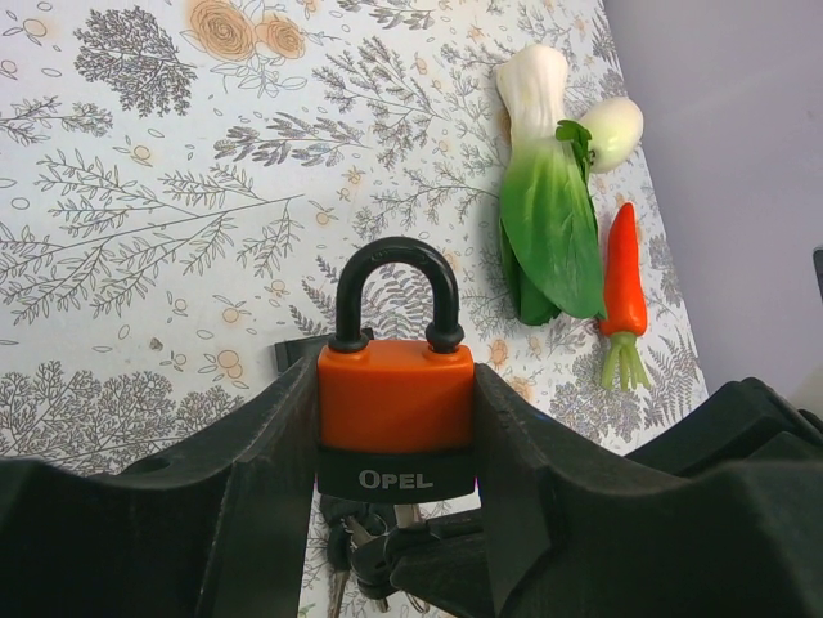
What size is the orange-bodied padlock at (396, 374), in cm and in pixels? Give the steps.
Physical size ≈ 7.1 cm
Endpoints: (396, 237), (396, 502)
Size in pixels = 502 - 237 = 265 px
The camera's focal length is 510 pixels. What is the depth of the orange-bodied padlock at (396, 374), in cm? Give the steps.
Distance from the camera = focal length × physical size / size in pixels = 510 × 7.1 / 265 = 13.7 cm
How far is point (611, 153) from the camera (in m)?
0.466
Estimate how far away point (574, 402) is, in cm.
44.4
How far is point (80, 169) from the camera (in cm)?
24.5
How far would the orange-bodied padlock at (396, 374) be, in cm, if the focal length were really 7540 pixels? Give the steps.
Distance from the camera = focal length × physical size / size in pixels = 7540 × 7.1 / 265 = 202.0 cm
